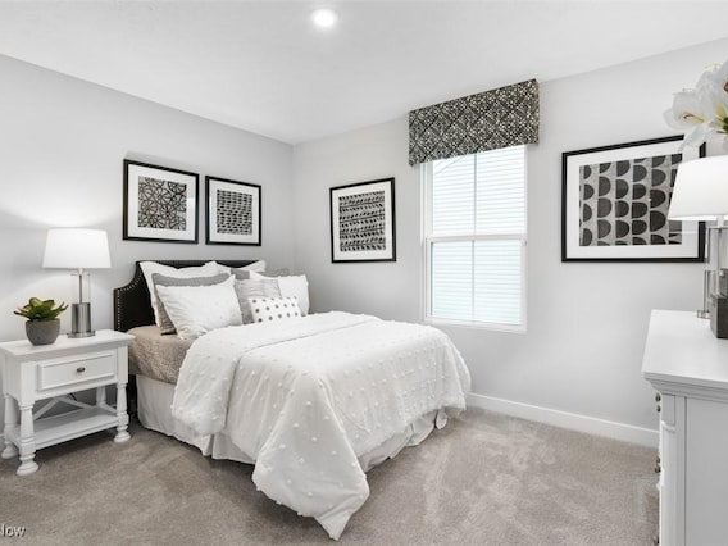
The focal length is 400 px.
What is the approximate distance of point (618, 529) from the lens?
1.78 metres

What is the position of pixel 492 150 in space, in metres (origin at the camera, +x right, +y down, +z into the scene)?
(1.02, -0.97, 3.20)

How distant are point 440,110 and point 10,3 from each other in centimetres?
274

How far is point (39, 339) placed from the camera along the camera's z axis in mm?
2398

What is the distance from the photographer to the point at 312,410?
70.8 inches

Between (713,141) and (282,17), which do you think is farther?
(282,17)

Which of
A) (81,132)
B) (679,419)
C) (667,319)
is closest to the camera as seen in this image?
(679,419)

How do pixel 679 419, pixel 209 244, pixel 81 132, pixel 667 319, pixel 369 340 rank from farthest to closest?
pixel 209 244 > pixel 81 132 > pixel 369 340 > pixel 667 319 > pixel 679 419

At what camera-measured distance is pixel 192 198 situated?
3602 mm

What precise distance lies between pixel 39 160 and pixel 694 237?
424 cm

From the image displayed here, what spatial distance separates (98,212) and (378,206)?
7.51 feet

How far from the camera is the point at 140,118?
3.24 metres

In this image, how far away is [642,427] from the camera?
2.62 metres

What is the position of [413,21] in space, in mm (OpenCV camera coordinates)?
(268, -1367, 2192)

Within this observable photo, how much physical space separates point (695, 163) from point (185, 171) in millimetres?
3540

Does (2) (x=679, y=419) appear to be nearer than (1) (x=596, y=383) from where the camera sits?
Yes

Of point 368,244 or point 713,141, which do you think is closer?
point 713,141

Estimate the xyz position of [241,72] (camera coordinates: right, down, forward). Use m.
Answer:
(-0.84, -1.38, 2.78)

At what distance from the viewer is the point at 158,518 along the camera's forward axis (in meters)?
1.86

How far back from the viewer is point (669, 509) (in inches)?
38.5

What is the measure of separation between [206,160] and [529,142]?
2.77m

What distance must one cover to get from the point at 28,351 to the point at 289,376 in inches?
62.1

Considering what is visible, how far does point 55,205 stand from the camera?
110 inches
